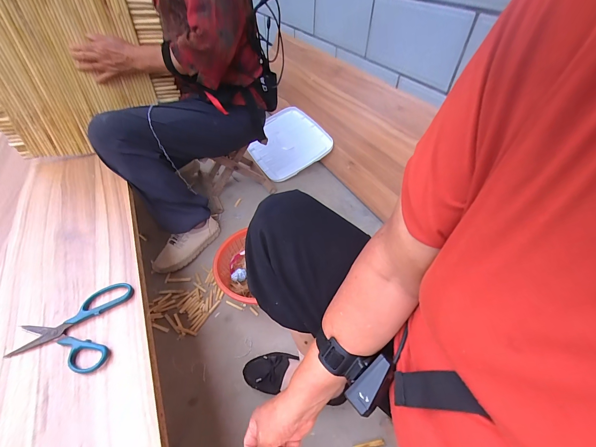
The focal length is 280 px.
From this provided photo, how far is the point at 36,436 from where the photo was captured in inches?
14.06

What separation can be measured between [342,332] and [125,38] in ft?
2.790

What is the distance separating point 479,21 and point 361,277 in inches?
31.48

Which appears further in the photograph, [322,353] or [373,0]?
[373,0]

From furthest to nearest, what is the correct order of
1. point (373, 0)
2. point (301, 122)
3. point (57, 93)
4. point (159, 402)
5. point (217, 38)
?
1. point (301, 122)
2. point (373, 0)
3. point (57, 93)
4. point (217, 38)
5. point (159, 402)

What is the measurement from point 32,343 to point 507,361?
2.023 ft

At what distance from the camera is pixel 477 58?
0.200 metres

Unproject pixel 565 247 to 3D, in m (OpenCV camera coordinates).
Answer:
(0.151, 0.014, 0.156)

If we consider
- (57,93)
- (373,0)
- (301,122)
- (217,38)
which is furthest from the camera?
(301,122)

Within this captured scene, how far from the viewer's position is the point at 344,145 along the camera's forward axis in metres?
1.117

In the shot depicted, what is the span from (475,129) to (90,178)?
855 mm

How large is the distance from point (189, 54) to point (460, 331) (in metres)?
0.755

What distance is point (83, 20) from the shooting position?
650mm

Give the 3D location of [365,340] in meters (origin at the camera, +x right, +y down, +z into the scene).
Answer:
(0.082, 0.142, 0.335)

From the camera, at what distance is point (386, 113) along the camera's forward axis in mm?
980

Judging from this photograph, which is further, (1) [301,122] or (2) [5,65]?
(1) [301,122]

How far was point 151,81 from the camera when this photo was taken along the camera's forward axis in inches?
29.42

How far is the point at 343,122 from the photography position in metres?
1.145

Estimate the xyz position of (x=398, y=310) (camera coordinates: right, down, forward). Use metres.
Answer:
(0.122, 0.104, 0.332)

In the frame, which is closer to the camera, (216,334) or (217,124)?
(216,334)

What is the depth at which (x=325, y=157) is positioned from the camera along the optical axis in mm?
1146

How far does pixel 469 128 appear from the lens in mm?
200

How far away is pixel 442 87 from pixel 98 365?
1.083 m
